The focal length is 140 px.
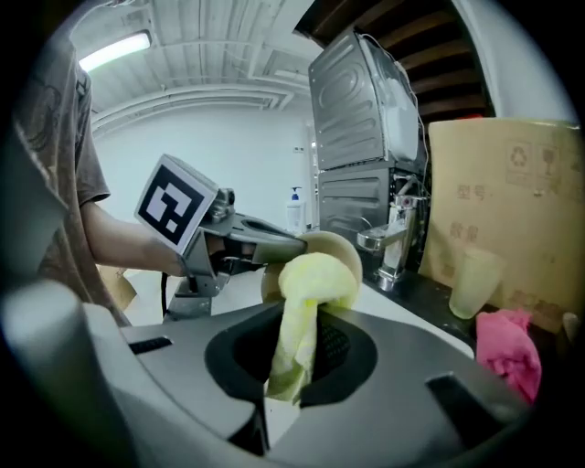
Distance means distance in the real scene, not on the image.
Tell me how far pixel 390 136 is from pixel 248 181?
6.403 ft

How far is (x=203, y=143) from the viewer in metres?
1.584

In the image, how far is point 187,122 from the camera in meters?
1.393

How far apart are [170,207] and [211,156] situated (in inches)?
86.56

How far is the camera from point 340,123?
1.978 ft

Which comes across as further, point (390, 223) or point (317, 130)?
point (317, 130)

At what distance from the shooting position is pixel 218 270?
14.6 centimetres

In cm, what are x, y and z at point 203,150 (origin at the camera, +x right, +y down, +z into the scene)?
(-129.1, -116.8, 161.5)

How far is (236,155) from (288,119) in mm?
1125

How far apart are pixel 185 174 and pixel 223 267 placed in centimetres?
10.8

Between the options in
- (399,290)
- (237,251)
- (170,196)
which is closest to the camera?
(170,196)

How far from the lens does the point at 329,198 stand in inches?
33.06

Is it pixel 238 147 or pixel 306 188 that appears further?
pixel 306 188

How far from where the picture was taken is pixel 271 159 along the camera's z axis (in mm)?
2074

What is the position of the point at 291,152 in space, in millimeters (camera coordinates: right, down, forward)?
(-31, -1355, 2171)

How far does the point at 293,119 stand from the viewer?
6.662 feet

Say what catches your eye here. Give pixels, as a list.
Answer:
- cloth (315, 274)

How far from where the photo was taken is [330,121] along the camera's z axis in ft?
2.143
